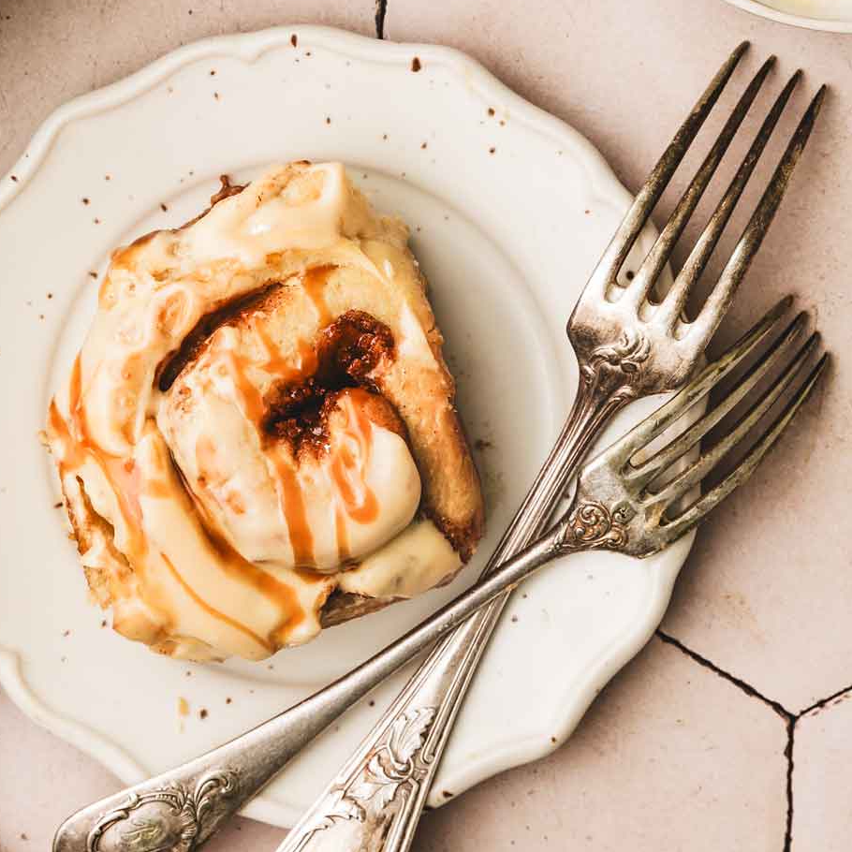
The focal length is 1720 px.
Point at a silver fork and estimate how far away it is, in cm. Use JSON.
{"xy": [434, 694], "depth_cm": 31.4}
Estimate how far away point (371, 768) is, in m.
0.316
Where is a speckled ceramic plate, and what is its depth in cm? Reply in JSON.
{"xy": [486, 306], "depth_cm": 32.7}
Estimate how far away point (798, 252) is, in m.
0.324
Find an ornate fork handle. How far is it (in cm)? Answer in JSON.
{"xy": [399, 762], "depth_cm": 31.4}
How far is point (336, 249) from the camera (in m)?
0.304
